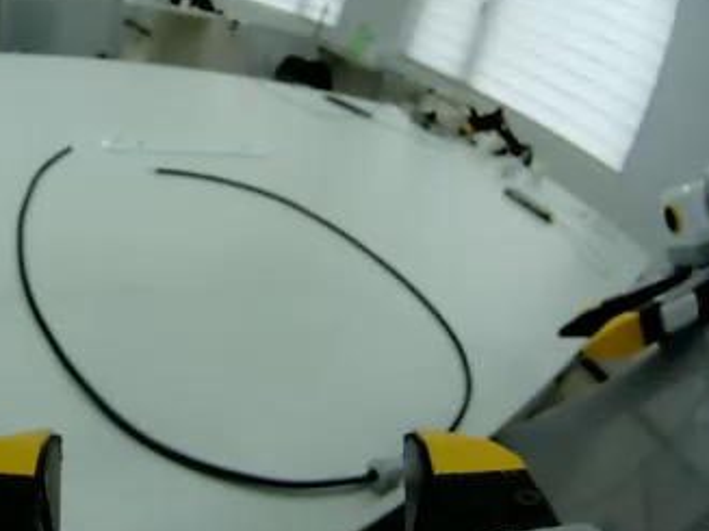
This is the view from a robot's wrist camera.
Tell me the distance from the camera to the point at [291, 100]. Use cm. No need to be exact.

Looks like 92 cm.

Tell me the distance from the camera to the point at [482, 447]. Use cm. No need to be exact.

Looks like 10 cm.

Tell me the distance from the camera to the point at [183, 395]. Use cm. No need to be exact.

Looks like 28 cm.

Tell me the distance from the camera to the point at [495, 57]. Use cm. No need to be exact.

Looks like 242 cm.

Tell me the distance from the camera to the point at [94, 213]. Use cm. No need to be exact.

Looks like 39 cm.

